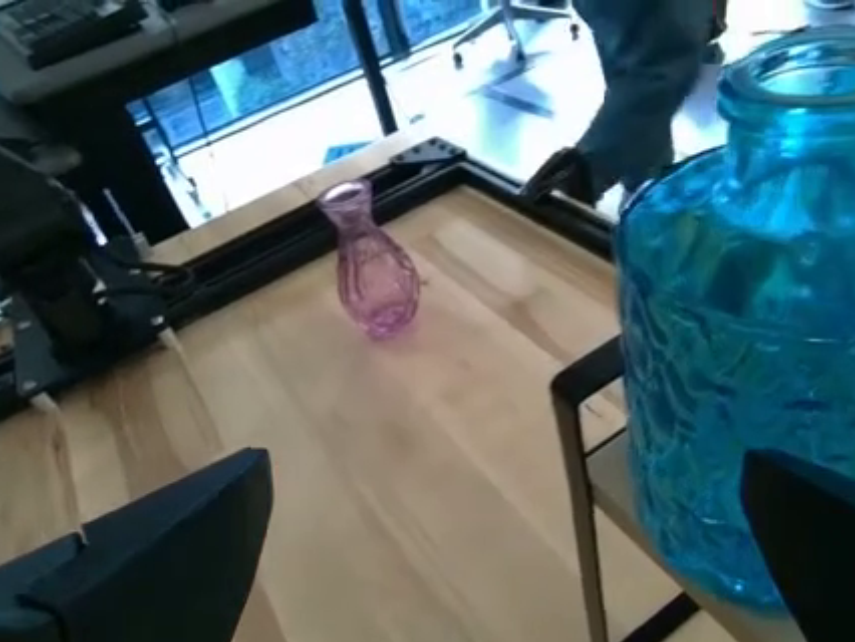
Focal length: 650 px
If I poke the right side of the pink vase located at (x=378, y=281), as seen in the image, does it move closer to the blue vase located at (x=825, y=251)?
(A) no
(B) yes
A
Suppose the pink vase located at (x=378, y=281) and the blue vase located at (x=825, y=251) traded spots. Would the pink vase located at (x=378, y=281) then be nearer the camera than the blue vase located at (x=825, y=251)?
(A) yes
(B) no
A
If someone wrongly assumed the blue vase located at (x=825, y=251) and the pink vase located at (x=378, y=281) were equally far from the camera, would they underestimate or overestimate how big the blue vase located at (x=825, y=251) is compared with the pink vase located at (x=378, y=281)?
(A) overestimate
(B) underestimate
A
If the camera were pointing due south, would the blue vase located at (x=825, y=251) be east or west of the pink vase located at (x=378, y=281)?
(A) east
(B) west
B
